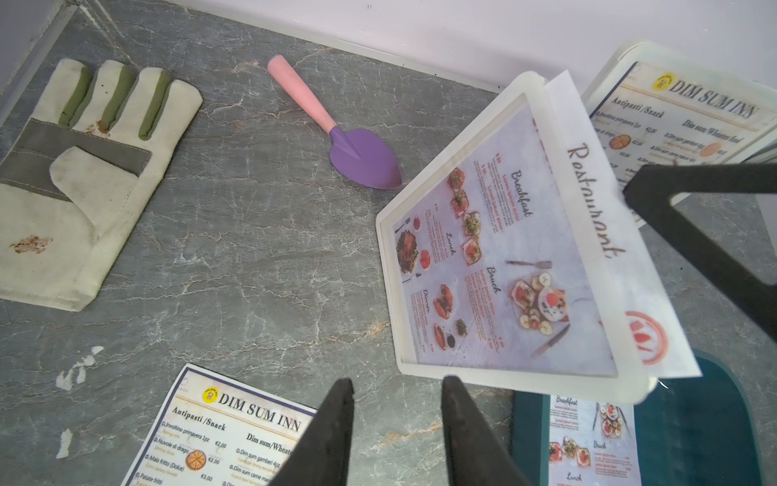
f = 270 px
### Relative to the red-headed special menu, which way, left or right in the camera view, is the gripper's sideways misalignment?
left

### In standard pixel coordinates, does the purple trowel have a smaller x-coordinate than the red-headed special menu?
yes

### If a cord tied at the lens exactly reached the purple trowel, would it be too short for the red-headed special menu?
no

